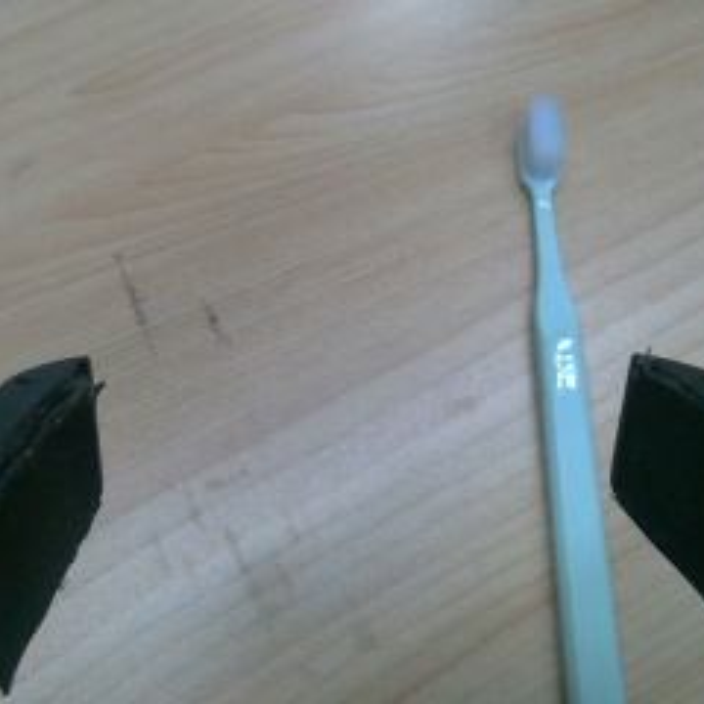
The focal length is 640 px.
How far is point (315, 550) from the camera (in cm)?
16.9
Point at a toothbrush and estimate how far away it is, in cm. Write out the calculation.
Position in the image: (564, 426)
Edge pixels: (540, 405), (587, 399)
Size in the image = sqrt((587 - 540)^2 + (405 - 399)^2) = 47 px
Physical size: about 1.2 cm
Distance = focal length * physical size / size in the image = 640 * 1.2 / 47 = 16.3 cm
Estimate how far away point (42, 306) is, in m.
0.208
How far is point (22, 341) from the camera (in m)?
0.203
